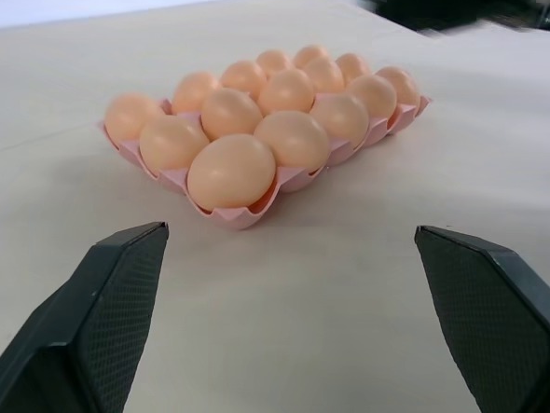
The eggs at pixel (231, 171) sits 173 mm from the camera.
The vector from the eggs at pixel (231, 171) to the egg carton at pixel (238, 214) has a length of 21 mm.
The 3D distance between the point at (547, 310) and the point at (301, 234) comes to 136 mm.
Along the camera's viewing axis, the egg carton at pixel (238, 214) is 174 mm out.
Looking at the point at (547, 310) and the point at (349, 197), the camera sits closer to the point at (547, 310).
